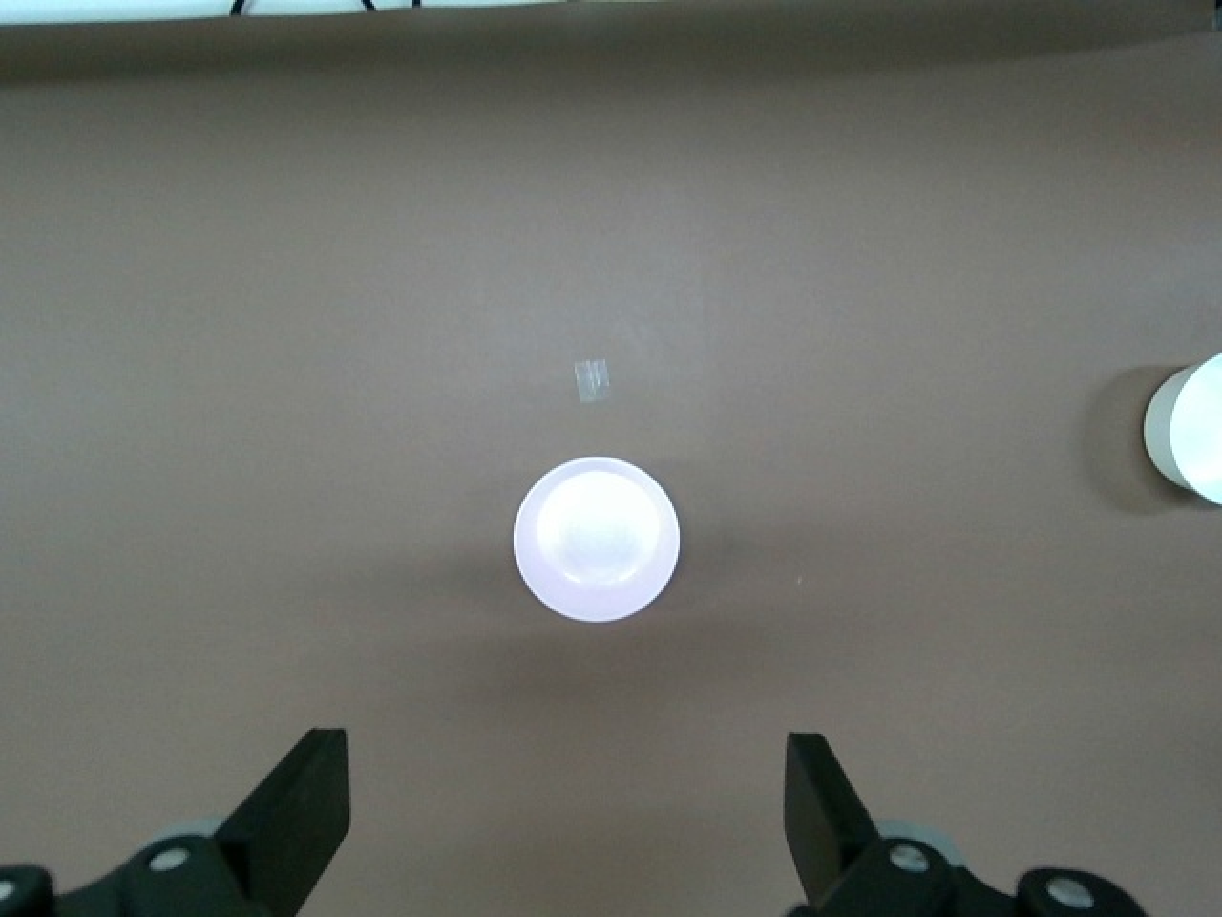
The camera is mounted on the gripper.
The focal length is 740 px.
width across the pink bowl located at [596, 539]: 12.8 centimetres.
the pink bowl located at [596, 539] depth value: 57.7 centimetres.
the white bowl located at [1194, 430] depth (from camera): 54.1 centimetres.
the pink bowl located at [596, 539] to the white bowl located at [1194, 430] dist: 45.1 centimetres.
